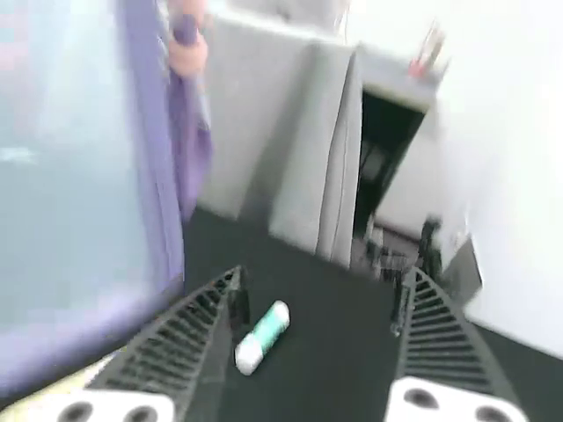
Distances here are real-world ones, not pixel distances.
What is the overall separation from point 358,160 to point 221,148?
269 millimetres

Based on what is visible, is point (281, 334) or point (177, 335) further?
point (281, 334)

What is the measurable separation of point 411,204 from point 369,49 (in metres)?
0.74

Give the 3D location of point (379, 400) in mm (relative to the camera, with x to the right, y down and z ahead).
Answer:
(103, 191, 395)

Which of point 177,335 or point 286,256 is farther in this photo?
point 286,256

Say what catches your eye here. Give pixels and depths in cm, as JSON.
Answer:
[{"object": "white wall", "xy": [511, 131], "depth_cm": 144.9}]

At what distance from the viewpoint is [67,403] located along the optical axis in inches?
2.82

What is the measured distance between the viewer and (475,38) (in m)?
1.48

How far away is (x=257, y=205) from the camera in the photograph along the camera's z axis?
839 mm

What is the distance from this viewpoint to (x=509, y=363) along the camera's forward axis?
1.563 feet

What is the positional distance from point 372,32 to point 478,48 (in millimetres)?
487

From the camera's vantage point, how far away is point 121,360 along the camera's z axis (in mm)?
83

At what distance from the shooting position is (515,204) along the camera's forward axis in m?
1.19

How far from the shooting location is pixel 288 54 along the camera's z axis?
653 millimetres

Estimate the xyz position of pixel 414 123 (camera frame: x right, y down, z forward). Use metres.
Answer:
(0.598, -0.361, 1.715)

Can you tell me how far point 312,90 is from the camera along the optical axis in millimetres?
708

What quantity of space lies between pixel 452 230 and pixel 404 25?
889 millimetres

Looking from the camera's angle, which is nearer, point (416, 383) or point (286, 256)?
point (416, 383)
